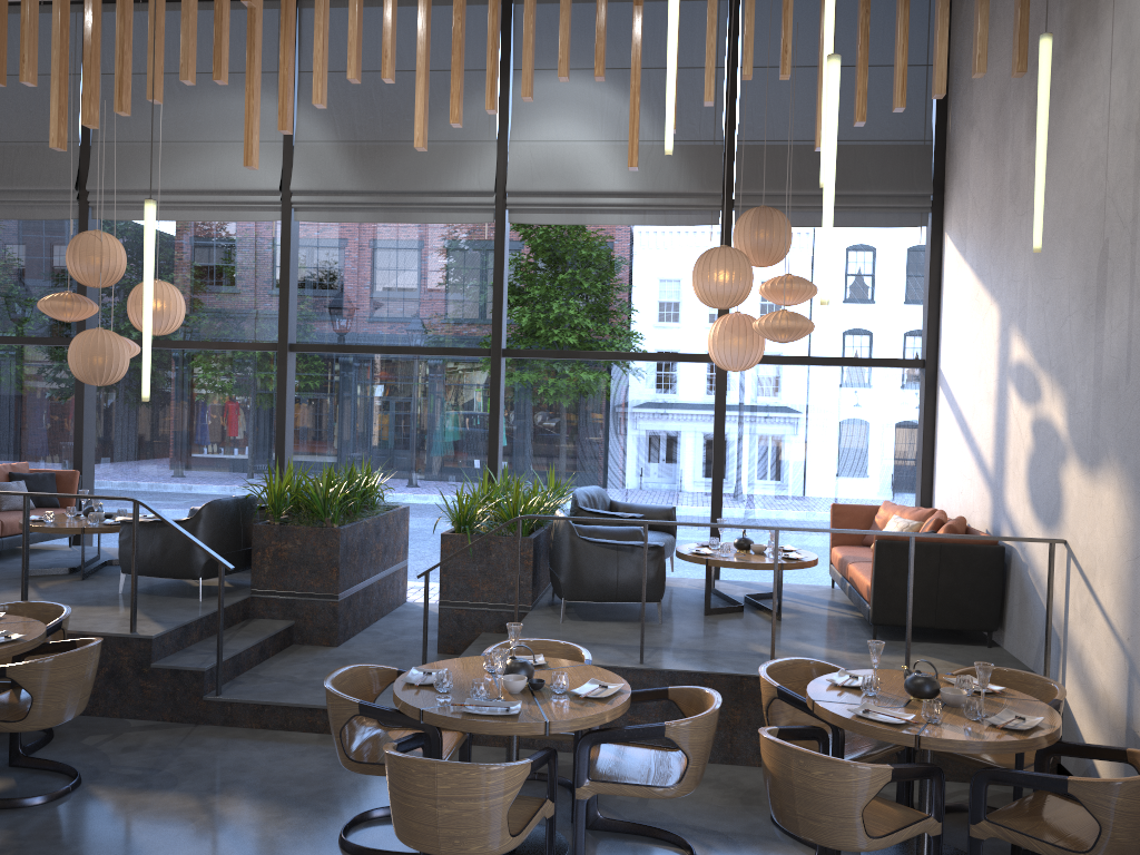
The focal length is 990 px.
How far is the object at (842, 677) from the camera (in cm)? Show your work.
Edge pixels: (821, 676), (862, 681)
Real span ~ 19.9 cm
Span in the image = sqrt((862 - 821)**2 + (681 - 676)**2) = 41 px
Distance from the camera = focal length * real span / span in the image = 990 * 19.9 / 41 = 480.5 cm
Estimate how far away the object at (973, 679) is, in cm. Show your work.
Edge pixels: (943, 676), (1005, 689)
Real span ~ 30.7 cm
Span in the image = sqrt((1005 - 943)**2 + (689 - 676)**2) = 63 px
Distance from the camera = focal length * real span / span in the image = 990 * 30.7 / 63 = 482.4 cm
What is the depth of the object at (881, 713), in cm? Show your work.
Edge pixels: (854, 708), (911, 721)
Real span ~ 24.9 cm
Span in the image = sqrt((911 - 854)**2 + (721 - 708)**2) = 58 px
Distance from the camera = focal length * real span / span in the image = 990 * 24.9 / 58 = 425.0 cm
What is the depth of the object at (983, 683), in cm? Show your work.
Edge pixels: (974, 661), (981, 719)
Real span ~ 25.7 cm
Span in the image = sqrt((981 - 974)**2 + (719 - 661)**2) = 58 px
Distance from the camera = focal length * real span / span in the image = 990 * 25.7 / 58 = 438.7 cm
